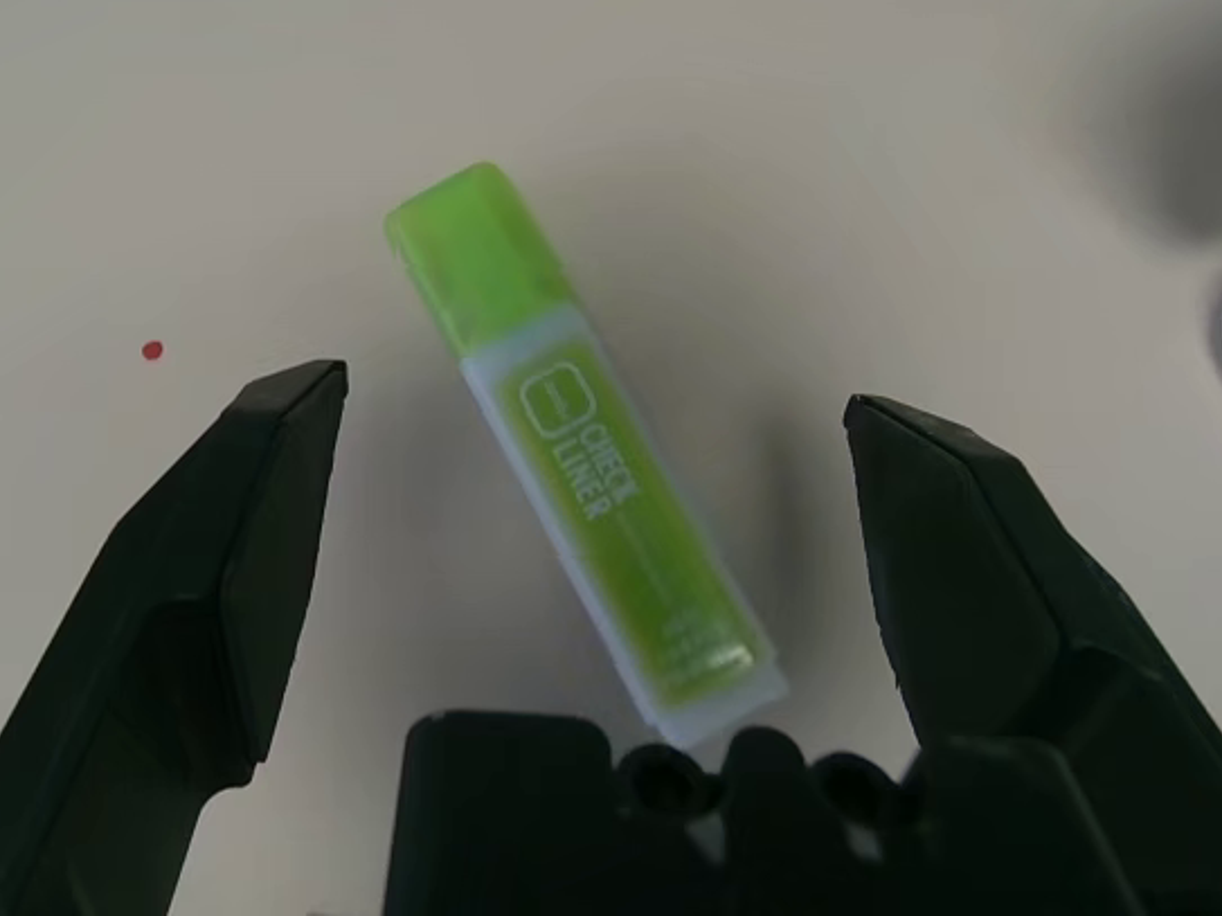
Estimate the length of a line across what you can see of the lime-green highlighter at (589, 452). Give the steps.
Actual size: about 2.3 cm
Edges: (525, 488), (643, 423)
Apparent size = sqrt((643 - 525)^2 + (488 - 423)^2) = 135 px
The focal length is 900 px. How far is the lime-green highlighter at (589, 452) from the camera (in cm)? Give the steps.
Distance from the camera = focal length * actual size / apparent size = 900 * 2.3 / 135 = 15.3 cm
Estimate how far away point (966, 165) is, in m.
0.168
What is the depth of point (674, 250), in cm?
17.2
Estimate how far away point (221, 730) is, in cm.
8.4
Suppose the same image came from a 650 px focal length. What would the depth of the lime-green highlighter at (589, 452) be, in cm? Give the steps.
Distance from the camera = focal length * actual size / apparent size = 650 * 2.3 / 135 = 11.1 cm
